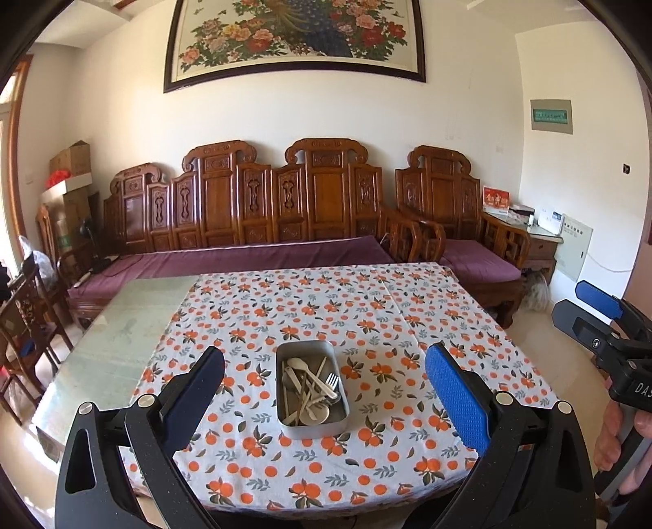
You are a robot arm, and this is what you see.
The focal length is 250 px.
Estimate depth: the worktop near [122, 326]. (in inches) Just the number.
24.1
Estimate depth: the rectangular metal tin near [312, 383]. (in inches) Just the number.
19.0
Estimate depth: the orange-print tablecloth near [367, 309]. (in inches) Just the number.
28.7
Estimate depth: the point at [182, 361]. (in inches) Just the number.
20.6
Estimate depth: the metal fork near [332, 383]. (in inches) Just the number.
18.4
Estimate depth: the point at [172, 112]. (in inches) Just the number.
47.5
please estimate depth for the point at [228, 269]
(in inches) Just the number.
48.0
